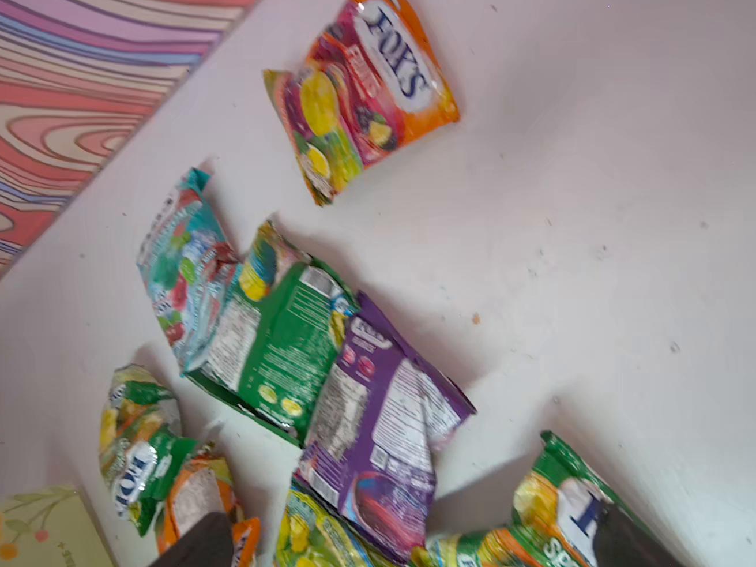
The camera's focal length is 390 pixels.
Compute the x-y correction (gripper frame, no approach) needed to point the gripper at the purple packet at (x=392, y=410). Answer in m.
Shift 0.007 m to the left and 0.093 m down.
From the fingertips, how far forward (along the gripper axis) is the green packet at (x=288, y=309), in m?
0.229 m or so.
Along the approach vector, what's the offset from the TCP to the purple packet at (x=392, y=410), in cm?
Roughly 15.3 cm ahead of the tips.
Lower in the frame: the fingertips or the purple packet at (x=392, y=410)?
The fingertips are lower in the frame.
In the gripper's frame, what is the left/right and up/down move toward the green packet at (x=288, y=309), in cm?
To center the green packet at (x=288, y=309) on the tool axis, the gripper moves 9.5 cm to the left and 5.6 cm down.
